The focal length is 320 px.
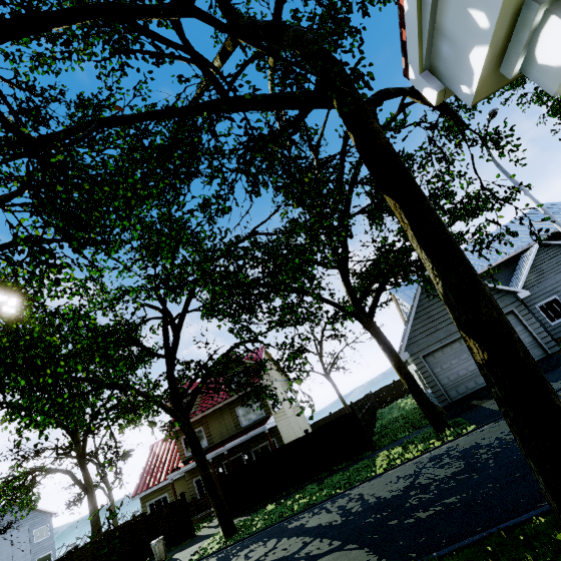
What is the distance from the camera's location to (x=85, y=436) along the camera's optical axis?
2400 cm

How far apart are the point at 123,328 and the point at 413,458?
583 inches

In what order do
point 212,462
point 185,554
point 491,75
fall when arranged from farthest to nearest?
point 212,462 > point 185,554 > point 491,75

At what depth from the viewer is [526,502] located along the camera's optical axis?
5778mm

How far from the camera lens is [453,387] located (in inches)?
632

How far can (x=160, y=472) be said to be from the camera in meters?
25.6

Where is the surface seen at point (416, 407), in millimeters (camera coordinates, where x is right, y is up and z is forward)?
(9147, -8509, 21816)

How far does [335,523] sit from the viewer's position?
31.1 ft

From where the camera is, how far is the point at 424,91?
1.12 m

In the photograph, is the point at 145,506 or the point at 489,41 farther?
the point at 145,506

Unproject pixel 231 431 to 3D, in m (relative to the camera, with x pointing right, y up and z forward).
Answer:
(-3.58, -11.05, 23.79)

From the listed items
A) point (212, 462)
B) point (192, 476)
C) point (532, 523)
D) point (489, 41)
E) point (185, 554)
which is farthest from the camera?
point (192, 476)

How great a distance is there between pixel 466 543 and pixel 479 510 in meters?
1.14

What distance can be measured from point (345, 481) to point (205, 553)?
6672mm

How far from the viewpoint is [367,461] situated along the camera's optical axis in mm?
14538

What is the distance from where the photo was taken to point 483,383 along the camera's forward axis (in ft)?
51.6

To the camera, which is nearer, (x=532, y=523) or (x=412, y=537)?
(x=532, y=523)

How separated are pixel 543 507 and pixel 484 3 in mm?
7520

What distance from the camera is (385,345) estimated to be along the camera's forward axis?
14773mm

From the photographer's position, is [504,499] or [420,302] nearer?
[504,499]

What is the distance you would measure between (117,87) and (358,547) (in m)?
17.3

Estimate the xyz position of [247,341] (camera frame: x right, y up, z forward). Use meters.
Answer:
(-2.08, -3.84, 20.53)

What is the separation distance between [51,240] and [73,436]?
17.5 m
